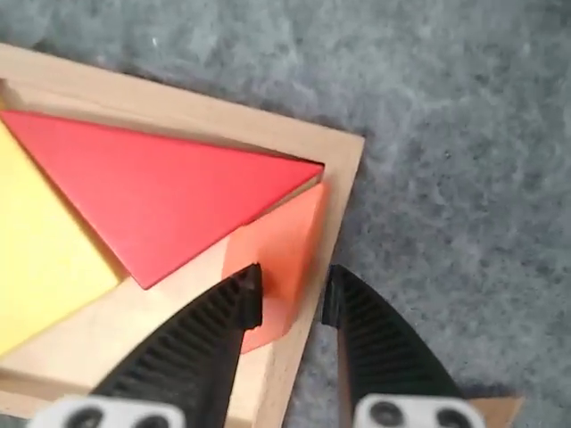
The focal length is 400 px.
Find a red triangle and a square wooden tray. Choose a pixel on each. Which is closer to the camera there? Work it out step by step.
Red triangle: at (159, 198), depth ≈ 12.6 cm
Square wooden tray: at (70, 357), depth ≈ 14.6 cm
Comparison: 12.6 < 14.6
Answer: red triangle
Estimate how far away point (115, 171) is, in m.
0.124
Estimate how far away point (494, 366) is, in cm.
14.8
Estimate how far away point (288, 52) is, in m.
0.125
